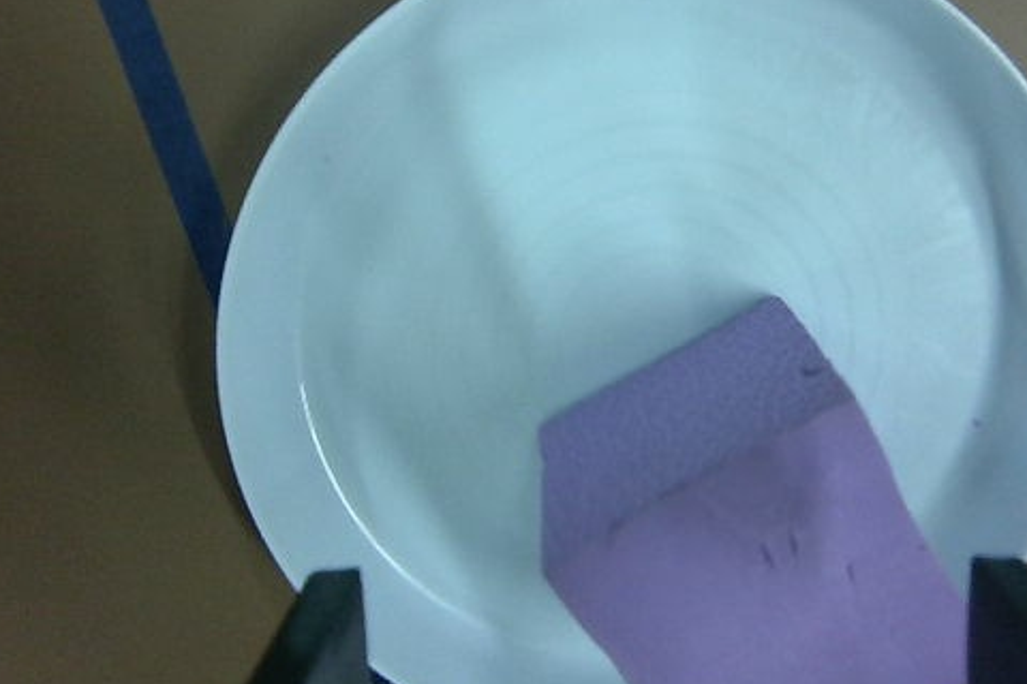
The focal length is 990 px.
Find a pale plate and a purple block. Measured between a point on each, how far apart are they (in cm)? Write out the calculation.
Pale plate: at (540, 249), depth ≈ 21.9 cm
Purple block: at (754, 558), depth ≈ 17.2 cm
Gap across the image ≈ 6.6 cm
Depth gap = 21.9 − 17.2 = 4.7 cm
Total distance = √(gap across the image² + depth gap²) = √(6.6² + 4.7²) = 8.1 cm
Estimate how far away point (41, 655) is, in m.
0.24
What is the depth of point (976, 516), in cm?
23.5
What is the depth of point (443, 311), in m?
0.22
